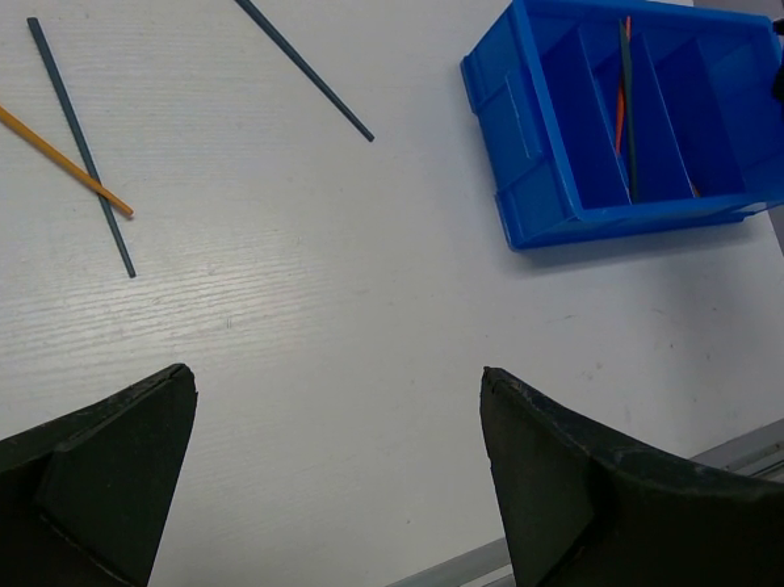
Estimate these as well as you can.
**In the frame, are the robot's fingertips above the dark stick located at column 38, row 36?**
No.

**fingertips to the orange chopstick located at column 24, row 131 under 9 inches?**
No.

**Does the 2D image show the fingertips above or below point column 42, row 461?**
Above.

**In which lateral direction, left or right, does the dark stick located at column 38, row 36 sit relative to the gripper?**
Left.

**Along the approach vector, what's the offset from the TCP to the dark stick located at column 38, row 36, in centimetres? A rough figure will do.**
28 centimetres.

